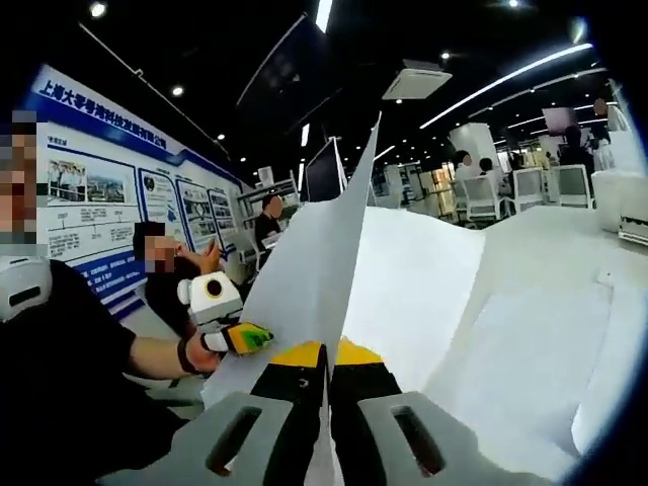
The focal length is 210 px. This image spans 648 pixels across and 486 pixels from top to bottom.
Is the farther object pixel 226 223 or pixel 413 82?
pixel 226 223

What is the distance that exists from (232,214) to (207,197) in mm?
1138

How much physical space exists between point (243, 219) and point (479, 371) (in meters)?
5.224

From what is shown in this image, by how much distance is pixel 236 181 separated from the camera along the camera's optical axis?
196.89 inches

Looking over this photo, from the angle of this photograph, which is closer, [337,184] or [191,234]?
[337,184]

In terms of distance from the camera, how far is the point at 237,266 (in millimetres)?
3682

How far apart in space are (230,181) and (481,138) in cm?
704.3

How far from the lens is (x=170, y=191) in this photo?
77.11 inches

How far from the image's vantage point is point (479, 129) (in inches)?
172.20

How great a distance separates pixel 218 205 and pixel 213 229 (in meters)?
0.685

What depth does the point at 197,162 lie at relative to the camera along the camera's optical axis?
9.372ft

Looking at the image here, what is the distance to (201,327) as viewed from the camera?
0.748 ft

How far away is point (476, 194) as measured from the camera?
2149mm

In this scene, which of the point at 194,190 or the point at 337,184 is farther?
the point at 194,190

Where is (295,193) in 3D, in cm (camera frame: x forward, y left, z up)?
(474.6, 66.9, 119.5)

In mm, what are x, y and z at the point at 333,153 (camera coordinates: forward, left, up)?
(601, -27, 280)

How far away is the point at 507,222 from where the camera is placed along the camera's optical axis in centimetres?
53.4
